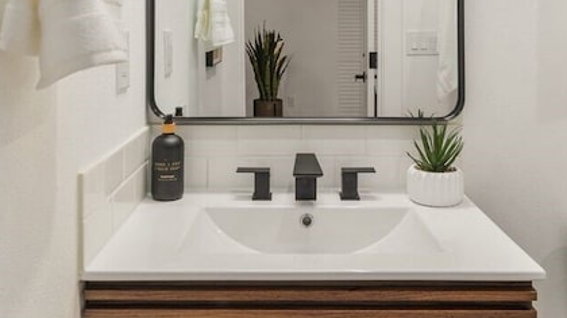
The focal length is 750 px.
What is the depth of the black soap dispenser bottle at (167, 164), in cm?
173.1
